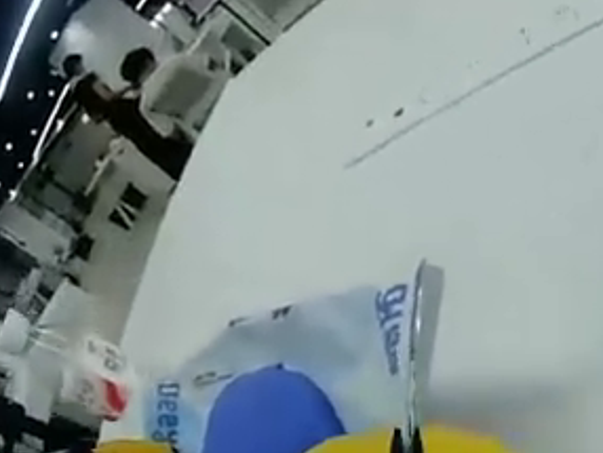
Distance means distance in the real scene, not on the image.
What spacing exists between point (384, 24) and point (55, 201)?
5596mm

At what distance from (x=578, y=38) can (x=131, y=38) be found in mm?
5456

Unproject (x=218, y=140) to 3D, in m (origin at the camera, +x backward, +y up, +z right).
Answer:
(-0.773, 0.151, -0.151)

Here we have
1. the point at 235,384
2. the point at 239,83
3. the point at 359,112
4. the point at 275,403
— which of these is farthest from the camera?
the point at 239,83

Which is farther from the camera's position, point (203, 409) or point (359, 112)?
point (359, 112)

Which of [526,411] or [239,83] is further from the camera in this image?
[239,83]

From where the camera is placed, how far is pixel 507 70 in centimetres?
27.5

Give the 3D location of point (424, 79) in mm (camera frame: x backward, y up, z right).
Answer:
(-351, 126, 100)

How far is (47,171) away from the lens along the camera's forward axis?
4983mm

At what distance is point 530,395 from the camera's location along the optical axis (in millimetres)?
153

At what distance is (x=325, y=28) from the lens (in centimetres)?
68.8

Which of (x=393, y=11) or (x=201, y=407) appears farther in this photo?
(x=393, y=11)

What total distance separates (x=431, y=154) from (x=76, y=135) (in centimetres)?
547.1

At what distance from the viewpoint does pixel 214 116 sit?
3.011ft

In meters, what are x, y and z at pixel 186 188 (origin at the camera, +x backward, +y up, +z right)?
(-0.751, 0.065, -0.200)

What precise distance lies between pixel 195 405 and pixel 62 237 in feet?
18.66

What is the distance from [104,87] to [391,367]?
3548 mm

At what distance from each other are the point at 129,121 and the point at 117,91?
0.26 meters

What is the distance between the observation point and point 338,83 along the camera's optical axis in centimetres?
49.3

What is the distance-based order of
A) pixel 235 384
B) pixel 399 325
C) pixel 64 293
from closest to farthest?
pixel 399 325
pixel 235 384
pixel 64 293

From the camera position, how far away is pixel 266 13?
2.21 metres

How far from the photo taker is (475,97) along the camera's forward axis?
0.29 meters

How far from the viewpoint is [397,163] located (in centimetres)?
31.4
